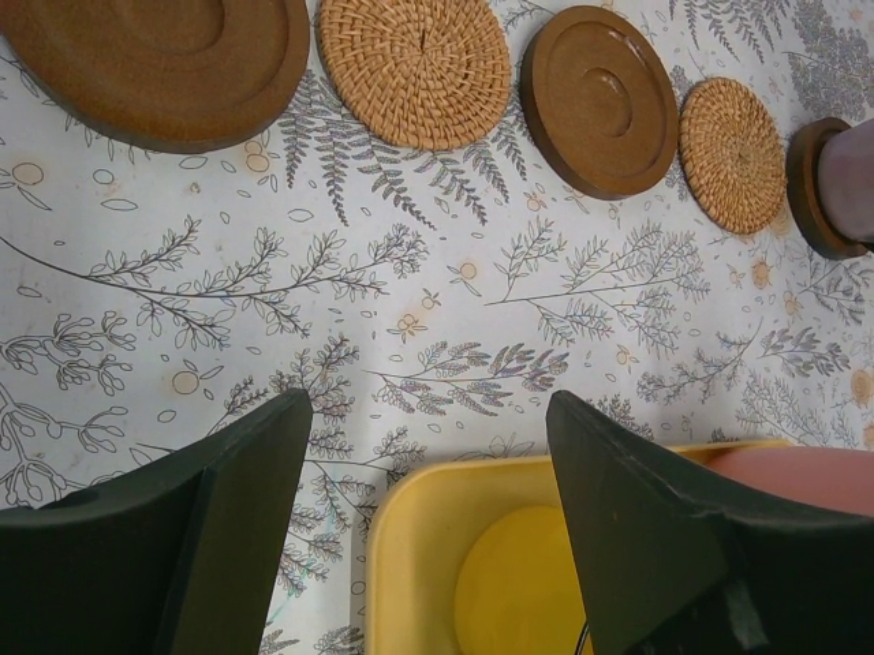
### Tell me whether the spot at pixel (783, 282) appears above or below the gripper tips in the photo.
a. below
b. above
b

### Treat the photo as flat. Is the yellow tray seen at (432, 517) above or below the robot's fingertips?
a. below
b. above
a

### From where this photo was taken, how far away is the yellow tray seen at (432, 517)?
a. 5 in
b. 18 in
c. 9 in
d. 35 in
c

